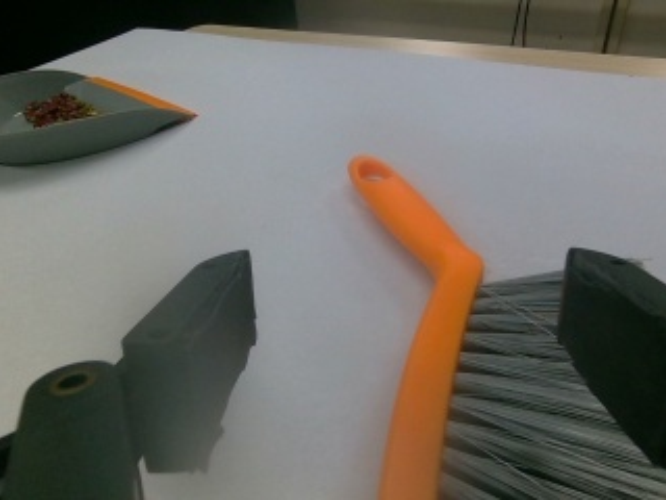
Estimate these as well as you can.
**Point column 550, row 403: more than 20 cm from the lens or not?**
No

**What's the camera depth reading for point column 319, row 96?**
36.0 cm

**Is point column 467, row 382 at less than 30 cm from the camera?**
Yes

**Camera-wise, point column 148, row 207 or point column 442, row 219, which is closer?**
Point column 442, row 219

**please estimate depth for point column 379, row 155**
27.7 cm

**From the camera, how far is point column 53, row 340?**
19.9 cm

